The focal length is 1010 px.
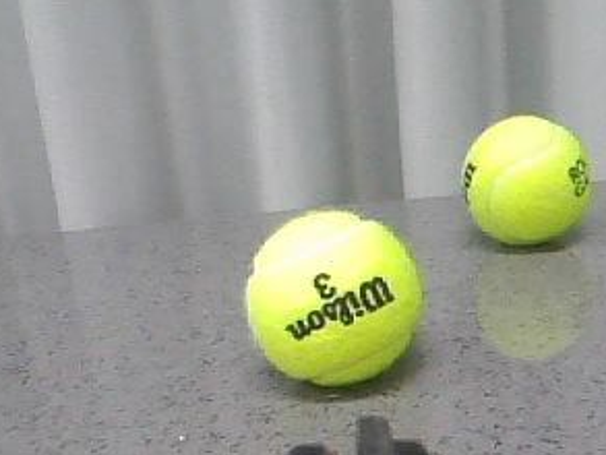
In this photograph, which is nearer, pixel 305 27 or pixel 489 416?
pixel 489 416

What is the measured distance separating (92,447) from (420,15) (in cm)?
37.8

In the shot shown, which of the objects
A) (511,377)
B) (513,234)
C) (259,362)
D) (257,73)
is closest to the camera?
(511,377)

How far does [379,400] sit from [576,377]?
75 mm

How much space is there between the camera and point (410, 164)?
26.63 inches

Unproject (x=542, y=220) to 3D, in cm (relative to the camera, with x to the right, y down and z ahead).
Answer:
(12.4, -0.4, 52.0)

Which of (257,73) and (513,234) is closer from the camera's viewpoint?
(513,234)

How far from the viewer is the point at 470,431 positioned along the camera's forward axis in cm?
34.7

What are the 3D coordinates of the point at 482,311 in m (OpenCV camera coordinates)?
(0.082, 0.038, 0.458)

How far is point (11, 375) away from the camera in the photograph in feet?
1.470

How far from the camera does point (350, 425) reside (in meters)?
0.363

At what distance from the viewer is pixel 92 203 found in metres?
0.685

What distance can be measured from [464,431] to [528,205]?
196mm

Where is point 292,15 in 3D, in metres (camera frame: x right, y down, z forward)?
(-0.006, -0.133, 0.646)

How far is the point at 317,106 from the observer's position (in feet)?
2.194

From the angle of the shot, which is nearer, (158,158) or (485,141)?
(485,141)

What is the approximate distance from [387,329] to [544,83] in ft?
1.124

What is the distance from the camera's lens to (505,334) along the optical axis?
0.429 meters

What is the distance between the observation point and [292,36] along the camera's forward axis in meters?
0.649

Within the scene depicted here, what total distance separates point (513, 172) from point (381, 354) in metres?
0.175

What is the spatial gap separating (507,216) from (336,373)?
7.16 inches

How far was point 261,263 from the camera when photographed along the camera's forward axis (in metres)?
0.389

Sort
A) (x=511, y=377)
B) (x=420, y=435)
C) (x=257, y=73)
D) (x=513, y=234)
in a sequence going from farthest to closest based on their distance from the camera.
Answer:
(x=257, y=73), (x=513, y=234), (x=511, y=377), (x=420, y=435)
